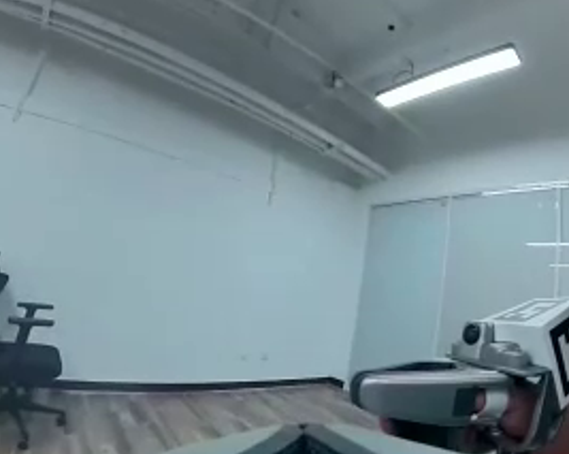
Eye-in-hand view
the spot at (111,105) distance from viewpoint	2.55 m
the spot at (199,344) distance from viewpoint	2.82 m
sensor-to-spot at (237,284) distance	3.10 m
dist the spot at (37,143) to the spot at (111,105)	0.69 m
camera depth of the spot at (5,384)	1.31 m
